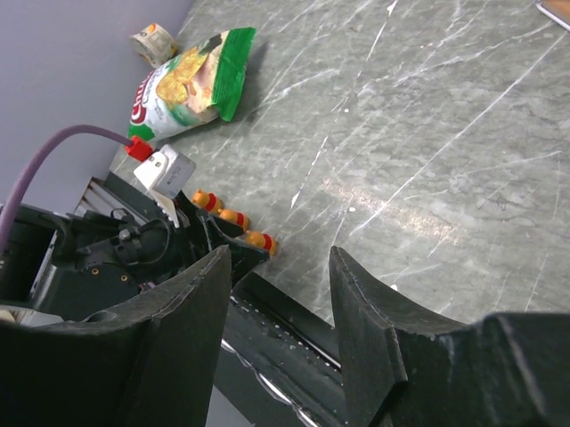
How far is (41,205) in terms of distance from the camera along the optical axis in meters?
0.74

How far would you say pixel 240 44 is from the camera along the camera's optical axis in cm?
56.8

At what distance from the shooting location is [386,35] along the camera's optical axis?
0.48 m

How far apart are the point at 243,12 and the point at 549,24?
50.8 cm

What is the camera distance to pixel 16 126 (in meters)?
0.66

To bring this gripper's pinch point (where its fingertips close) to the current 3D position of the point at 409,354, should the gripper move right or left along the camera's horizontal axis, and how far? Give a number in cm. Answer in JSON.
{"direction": "right", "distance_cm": 2.1}

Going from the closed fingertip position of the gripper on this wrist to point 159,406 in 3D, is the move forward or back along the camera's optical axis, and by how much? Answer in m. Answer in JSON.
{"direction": "back", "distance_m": 0.076}

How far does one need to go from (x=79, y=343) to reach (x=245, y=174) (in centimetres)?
50.9

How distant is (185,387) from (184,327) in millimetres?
16

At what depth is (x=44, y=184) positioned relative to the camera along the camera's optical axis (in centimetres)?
72.8

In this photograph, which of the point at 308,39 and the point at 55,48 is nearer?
the point at 308,39

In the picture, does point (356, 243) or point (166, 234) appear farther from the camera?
point (356, 243)

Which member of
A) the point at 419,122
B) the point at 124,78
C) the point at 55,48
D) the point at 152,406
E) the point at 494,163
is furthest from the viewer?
the point at 124,78

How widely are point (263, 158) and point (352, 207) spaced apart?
6.86 inches

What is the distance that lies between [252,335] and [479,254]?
0.947ft

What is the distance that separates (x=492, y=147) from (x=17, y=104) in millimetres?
788

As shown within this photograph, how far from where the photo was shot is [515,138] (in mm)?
356

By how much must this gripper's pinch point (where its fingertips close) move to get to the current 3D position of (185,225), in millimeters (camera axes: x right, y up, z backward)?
(-99, 5, -193)

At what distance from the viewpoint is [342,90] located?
491 millimetres

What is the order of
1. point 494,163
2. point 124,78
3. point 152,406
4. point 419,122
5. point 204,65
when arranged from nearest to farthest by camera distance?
point 152,406 < point 494,163 < point 419,122 < point 204,65 < point 124,78

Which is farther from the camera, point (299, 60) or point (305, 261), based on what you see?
point (299, 60)

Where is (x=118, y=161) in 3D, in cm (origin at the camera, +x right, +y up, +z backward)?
(-38.4, 11.1, -76.8)

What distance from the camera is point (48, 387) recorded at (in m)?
0.04

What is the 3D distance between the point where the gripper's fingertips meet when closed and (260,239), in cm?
30.0

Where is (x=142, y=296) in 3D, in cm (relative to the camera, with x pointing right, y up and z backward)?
(-3.8, -2.2, -8.9)

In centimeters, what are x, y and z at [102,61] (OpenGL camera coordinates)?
(-39.4, 31.2, -72.0)

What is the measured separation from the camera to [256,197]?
52.0 cm
